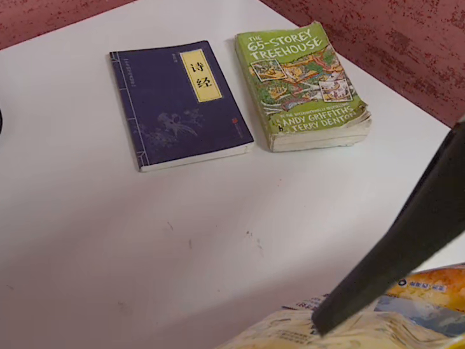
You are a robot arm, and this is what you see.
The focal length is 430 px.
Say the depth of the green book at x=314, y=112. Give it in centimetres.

53.5 cm

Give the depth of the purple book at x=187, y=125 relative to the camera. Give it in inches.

19.8 in

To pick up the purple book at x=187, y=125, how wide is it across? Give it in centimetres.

12.9 cm

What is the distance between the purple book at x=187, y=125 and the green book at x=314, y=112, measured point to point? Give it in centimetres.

15.5 cm

